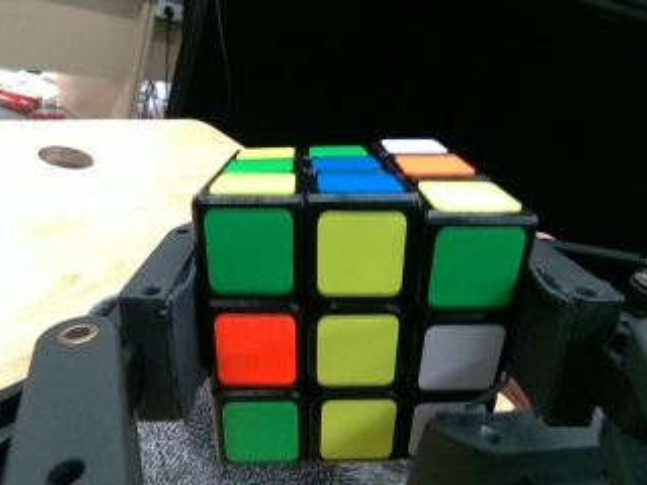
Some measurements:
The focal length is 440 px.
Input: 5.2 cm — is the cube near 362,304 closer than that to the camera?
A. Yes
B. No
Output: B.
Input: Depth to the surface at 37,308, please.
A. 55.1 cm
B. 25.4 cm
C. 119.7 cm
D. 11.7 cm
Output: B.
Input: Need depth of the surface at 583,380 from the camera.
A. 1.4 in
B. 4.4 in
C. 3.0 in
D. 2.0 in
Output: C.
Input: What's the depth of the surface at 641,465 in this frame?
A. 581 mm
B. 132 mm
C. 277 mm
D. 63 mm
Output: D.
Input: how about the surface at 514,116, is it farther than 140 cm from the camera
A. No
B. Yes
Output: A.
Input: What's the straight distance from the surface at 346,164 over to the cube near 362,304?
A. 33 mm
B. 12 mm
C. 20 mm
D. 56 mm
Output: A.
